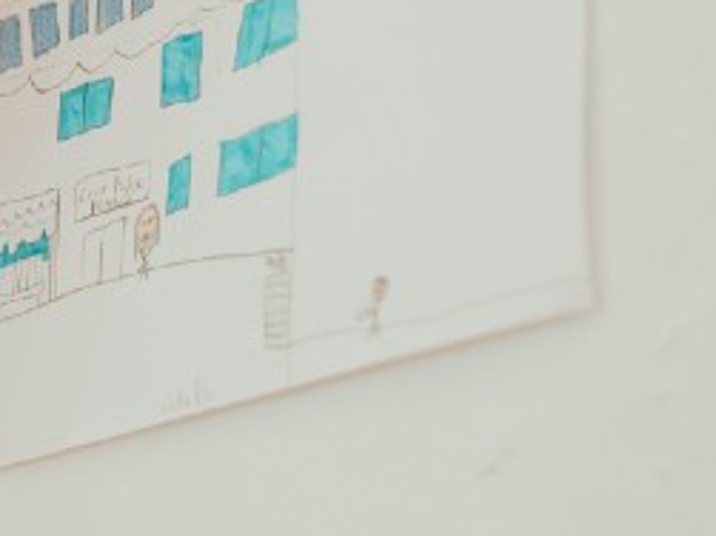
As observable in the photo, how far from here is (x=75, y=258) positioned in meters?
1.11

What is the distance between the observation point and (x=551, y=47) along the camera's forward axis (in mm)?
948

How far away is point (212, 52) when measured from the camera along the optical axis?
1.06 metres

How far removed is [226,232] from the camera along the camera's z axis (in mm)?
1044

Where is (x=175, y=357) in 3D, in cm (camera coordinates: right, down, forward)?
(-7, 3, 106)

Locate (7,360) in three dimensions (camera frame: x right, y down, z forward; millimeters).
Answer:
(-142, 38, 1138)

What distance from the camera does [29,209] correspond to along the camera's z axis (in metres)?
1.14

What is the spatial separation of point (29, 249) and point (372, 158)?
20 centimetres

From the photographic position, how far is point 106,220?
1097 mm

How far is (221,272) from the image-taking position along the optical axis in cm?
104

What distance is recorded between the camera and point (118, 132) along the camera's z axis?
1098 mm

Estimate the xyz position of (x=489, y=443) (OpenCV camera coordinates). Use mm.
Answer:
(42, 58, 950)

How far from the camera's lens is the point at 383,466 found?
982 mm

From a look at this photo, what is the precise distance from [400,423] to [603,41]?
15 centimetres

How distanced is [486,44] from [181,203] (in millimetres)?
156
